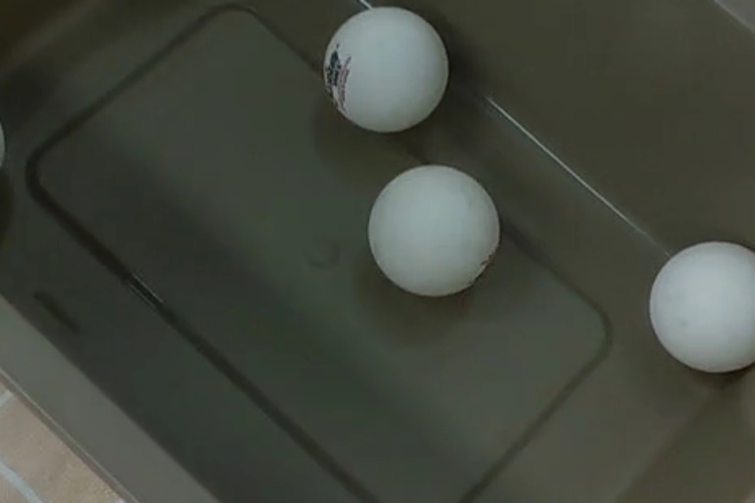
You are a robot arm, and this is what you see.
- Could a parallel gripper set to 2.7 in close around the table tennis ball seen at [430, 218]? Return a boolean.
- true
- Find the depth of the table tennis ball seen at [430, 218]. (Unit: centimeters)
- The depth of the table tennis ball seen at [430, 218] is 44.2 cm.
